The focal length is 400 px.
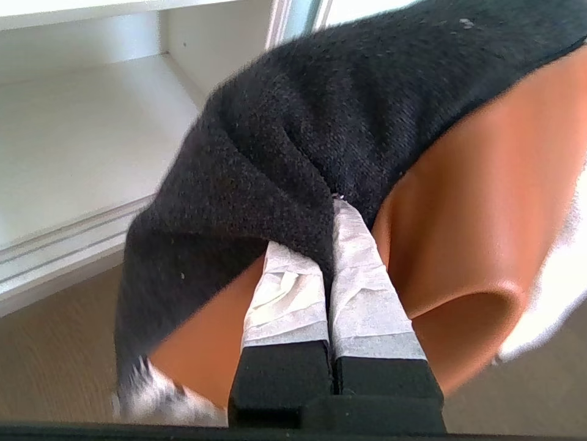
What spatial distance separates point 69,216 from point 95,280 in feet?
0.482

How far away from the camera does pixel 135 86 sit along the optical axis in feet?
3.424

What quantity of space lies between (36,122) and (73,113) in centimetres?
8.6

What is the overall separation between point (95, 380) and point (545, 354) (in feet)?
3.488

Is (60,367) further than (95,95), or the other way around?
(95,95)

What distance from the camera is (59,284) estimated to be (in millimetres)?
771

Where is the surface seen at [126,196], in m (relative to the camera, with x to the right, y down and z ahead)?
(-0.382, -0.055, 0.896)

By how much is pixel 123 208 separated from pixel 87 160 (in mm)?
152

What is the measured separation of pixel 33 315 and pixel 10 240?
15.6 cm

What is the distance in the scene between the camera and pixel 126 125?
0.983m

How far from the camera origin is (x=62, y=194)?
841 mm

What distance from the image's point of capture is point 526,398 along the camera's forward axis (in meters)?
0.943

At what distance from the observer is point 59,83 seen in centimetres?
96.5

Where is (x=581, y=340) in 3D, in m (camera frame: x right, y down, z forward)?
(0.778, 0.326, 1.089)

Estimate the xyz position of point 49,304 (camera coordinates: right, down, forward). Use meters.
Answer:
(-0.489, 0.168, 0.769)

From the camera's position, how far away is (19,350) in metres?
0.711

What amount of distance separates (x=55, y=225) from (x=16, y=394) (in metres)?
0.324

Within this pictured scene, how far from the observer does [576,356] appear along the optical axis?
3.460ft

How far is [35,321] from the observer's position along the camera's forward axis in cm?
74.6
